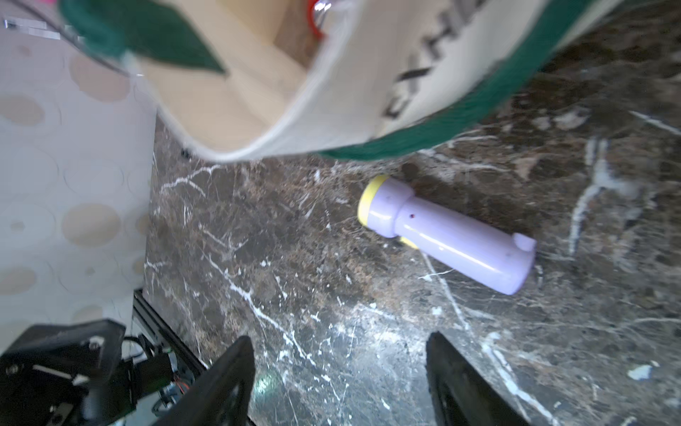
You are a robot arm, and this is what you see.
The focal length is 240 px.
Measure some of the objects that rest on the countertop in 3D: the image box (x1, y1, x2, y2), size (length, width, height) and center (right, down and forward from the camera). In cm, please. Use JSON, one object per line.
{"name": "purple toy flashlight", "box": [358, 175, 536, 295], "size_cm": [11.6, 4.0, 4.5], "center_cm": [7.7, 1.1, 18.5]}

